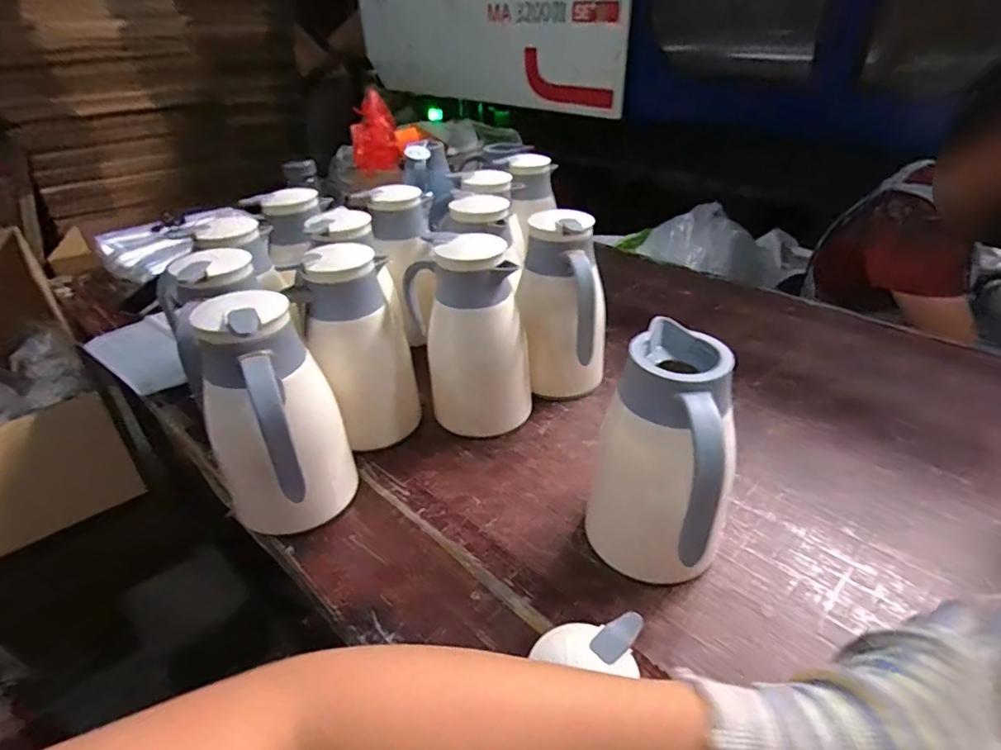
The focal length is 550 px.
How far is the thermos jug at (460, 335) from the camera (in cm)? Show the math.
Edges: (457, 234), (479, 437)
Physical size ~ 26.8 cm
Apparent size = sqrt((479 - 457)**2 + (437 - 234)**2) = 204 px
Depth = focal length * physical size / apparent size = 550 * 26.8 / 204 = 72.3 cm
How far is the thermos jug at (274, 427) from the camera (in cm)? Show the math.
Edges: (230, 293), (308, 531)
Physical size ~ 26.3 cm
Apparent size = sqrt((308 - 230)**2 + (531 - 293)**2) = 250 px
Depth = focal length * physical size / apparent size = 550 * 26.3 / 250 = 57.9 cm
